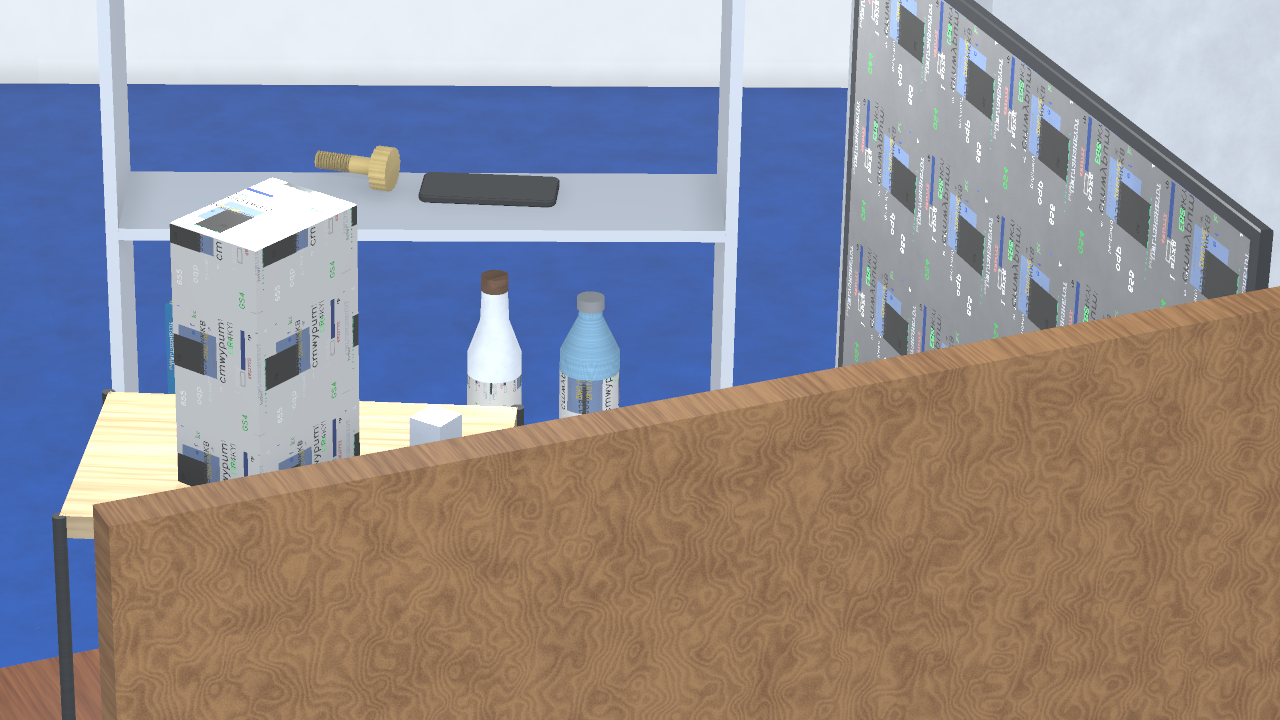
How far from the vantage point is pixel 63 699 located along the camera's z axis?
2272mm

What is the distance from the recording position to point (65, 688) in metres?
2.269

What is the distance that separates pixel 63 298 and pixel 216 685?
3.270 m

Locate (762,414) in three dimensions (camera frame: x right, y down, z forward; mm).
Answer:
(50, 22, 1602)

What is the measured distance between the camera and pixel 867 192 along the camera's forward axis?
255.4cm

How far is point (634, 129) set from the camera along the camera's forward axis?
530.8cm

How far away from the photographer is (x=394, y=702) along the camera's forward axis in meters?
1.579

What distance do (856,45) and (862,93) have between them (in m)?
0.032

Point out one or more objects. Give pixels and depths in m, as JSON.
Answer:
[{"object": "cube", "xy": [434, 425], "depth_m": 2.292}]

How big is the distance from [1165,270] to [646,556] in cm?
64.1

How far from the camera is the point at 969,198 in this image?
7.876ft

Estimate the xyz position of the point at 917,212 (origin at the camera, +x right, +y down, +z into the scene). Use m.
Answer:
(0.177, -0.094, 2.480)

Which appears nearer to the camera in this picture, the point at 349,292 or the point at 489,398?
the point at 349,292

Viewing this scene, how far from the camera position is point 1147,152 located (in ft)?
7.104

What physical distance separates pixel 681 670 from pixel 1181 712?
26.6 centimetres

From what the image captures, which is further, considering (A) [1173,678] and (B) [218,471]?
(B) [218,471]

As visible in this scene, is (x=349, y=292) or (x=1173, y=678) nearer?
(x=1173, y=678)

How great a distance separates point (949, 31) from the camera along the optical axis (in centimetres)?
239.6
